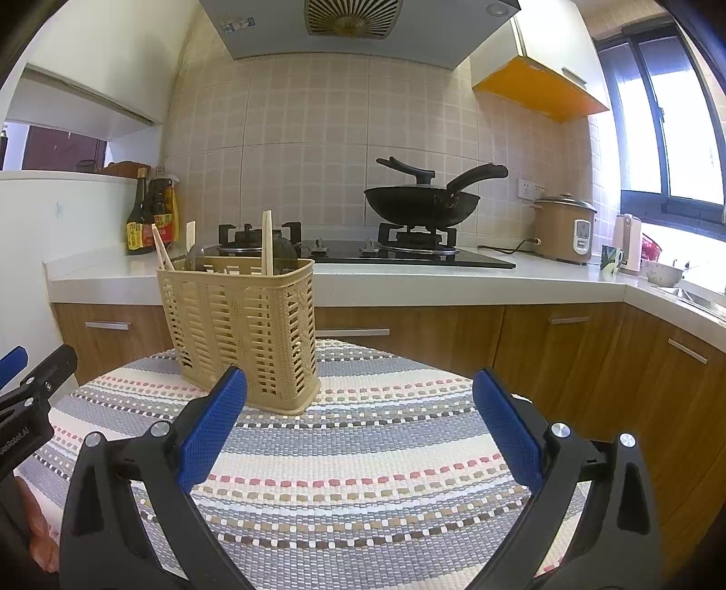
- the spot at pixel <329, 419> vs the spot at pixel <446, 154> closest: the spot at pixel <329, 419>
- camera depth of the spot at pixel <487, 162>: 37.9 inches
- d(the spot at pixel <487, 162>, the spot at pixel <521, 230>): 13.2 inches
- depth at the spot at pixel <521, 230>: 41.6 inches
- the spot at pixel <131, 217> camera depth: 24.0 inches
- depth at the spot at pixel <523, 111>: 35.8 inches
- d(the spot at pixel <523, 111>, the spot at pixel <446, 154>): 20.1 inches
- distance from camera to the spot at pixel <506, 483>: 6.7 inches
